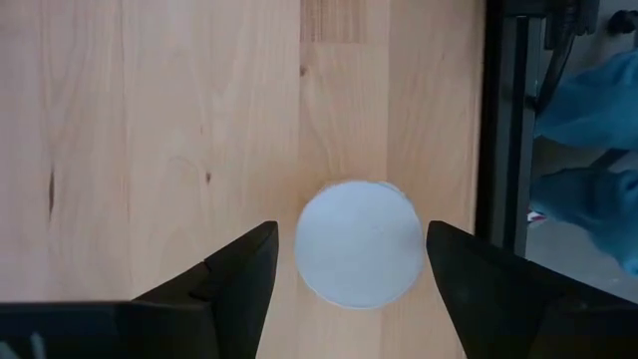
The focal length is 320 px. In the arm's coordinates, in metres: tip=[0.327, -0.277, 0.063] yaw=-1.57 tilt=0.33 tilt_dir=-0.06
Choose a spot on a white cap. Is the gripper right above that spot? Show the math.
White cap: pixel (359, 261)
Going straight down, the gripper lands at: (351, 238)
Gap right in the picture ≈ 0.002 m
Gap up in the picture ≈ -0.008 m
Picture right, in the arm's axes = (cos(yaw), sin(yaw)) = (cos(-1.57), sin(-1.57)) = (0.001, -1.000)
Picture up, in the arm's axes = (-sin(yaw), cos(yaw)) = (1.000, 0.001)
Move = gap right · picture right + gap up · picture up = 0.002 · (0.001, -1.000) + (-0.008) · (1.000, 0.001) = (-0.008, -0.002) m
Target = tip + move = (0.327, -0.277) + (-0.008, -0.002) = (0.319, -0.279) m
Distance to move = √((-0.008)² + (-0.002)²) = 0.008 m
Lined up (within 0.02 m)? 0.008 < 0.02, so yes
